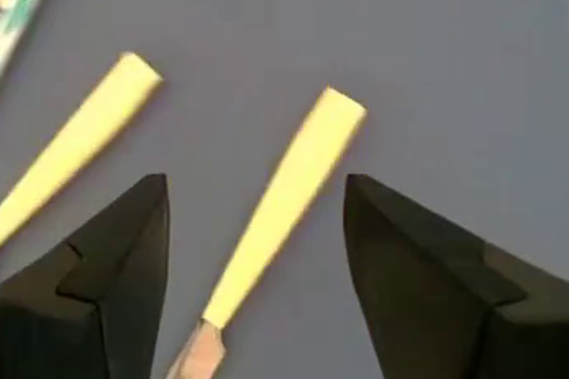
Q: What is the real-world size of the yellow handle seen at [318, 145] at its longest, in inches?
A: 4.4
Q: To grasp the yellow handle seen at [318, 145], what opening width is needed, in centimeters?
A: 1.8
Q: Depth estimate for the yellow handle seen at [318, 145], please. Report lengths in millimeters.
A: 225
